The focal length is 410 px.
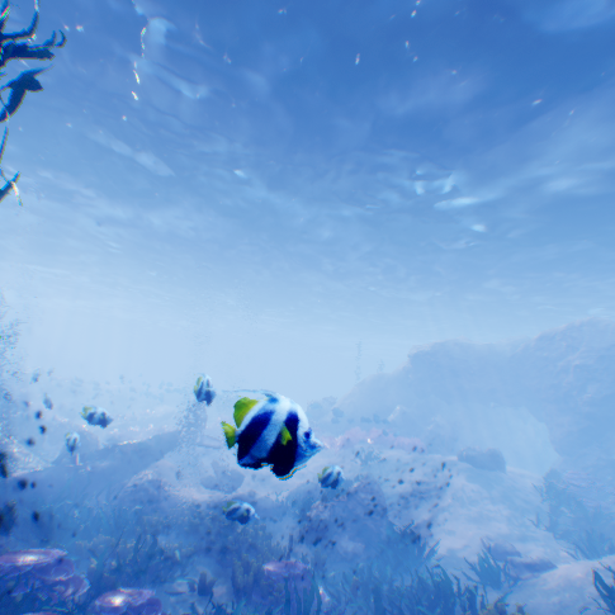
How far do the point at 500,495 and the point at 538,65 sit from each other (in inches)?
566

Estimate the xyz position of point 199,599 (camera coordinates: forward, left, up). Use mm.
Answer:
(8166, 2360, -6384)

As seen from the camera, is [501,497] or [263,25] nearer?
[263,25]

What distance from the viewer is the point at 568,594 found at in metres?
8.47

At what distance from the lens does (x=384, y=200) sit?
17.3 metres

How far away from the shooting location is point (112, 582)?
7.47 meters

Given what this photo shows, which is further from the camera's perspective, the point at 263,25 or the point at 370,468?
the point at 370,468

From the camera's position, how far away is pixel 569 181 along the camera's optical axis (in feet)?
48.4

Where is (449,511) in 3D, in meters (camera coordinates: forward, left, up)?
(14.61, -5.24, -7.62)

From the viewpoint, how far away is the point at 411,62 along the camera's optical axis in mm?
10360

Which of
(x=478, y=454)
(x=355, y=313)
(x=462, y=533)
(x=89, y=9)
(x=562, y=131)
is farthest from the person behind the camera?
(x=355, y=313)

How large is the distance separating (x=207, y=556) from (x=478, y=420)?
75.3 feet

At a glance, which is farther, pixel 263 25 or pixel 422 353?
pixel 422 353

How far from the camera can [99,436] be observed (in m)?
23.6

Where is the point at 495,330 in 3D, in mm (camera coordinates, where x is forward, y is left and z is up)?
(43142, -19404, -2642)

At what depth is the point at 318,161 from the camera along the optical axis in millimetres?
14877

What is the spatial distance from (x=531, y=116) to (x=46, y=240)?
2841 cm

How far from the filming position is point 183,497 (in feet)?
43.1

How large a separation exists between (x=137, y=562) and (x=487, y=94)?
45.7ft

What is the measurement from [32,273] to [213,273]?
20445 mm

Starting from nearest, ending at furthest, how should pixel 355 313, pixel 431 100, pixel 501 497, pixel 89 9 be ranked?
pixel 89 9 → pixel 431 100 → pixel 501 497 → pixel 355 313

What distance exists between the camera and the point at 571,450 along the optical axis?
68.7ft

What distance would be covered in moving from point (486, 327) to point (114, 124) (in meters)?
38.5
